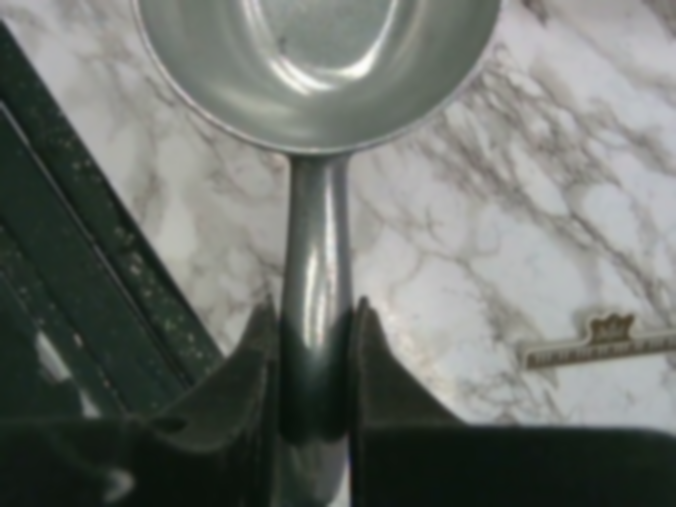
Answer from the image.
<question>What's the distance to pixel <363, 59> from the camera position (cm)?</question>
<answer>About 14.5 cm</answer>
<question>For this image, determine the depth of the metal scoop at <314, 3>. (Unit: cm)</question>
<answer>About 14.3 cm</answer>
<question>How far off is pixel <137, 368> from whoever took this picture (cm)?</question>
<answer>About 41.1 cm</answer>
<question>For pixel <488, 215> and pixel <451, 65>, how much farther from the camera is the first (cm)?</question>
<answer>About 33.0 cm</answer>
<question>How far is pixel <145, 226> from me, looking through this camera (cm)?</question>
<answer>About 41.6 cm</answer>
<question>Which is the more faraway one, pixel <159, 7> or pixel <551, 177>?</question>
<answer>Pixel <551, 177></answer>
